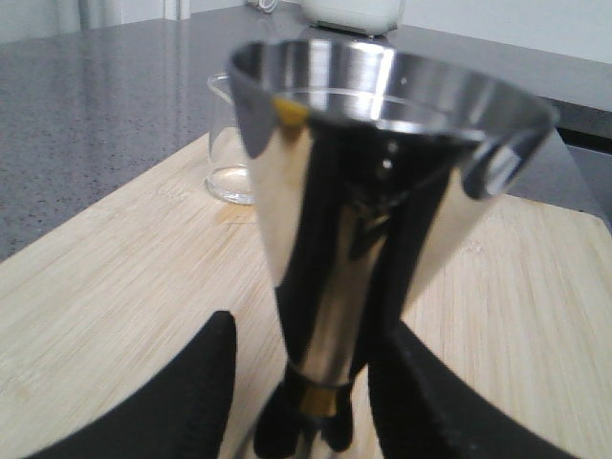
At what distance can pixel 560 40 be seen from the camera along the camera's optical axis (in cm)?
113.0

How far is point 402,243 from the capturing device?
0.212 ft

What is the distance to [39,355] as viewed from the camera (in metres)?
0.160

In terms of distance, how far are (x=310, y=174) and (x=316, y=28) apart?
994mm

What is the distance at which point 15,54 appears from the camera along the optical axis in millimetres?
512

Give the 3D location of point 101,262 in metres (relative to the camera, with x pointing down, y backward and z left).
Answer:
(0.023, -0.205, 0.089)

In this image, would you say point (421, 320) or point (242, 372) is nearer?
point (242, 372)

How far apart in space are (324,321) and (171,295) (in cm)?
12.8

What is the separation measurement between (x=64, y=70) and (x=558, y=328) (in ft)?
1.626

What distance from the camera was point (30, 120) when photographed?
0.370 meters

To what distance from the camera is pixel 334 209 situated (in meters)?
0.061

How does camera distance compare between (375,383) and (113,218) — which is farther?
(113,218)

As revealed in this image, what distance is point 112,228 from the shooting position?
229mm

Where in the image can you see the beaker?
(228,143)

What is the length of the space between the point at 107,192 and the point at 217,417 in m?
0.233

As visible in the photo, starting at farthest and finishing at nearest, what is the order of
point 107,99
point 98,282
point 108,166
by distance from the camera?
point 107,99 > point 108,166 > point 98,282

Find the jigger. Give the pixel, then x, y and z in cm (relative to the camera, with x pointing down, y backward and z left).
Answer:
(382,172), at (-0.4, -5.5, -0.9)

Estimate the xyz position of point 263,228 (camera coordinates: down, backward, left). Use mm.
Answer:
(3, -77, 7)

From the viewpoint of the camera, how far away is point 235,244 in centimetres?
23.1
